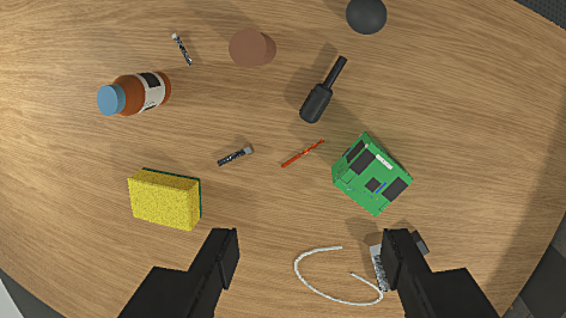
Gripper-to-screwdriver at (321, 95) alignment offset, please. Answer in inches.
right: 0.4 and up: 2.0
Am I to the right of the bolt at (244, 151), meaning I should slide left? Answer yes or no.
Yes.
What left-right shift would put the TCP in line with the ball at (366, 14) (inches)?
right: 2.1
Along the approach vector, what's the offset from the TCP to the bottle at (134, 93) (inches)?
5.5
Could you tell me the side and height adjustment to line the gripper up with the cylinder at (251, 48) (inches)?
left: 2.1 and up: 3.8
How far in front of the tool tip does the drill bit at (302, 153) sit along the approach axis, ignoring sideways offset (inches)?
8.1
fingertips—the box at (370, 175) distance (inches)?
6.8
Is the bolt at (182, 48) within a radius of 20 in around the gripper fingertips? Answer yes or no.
Yes.
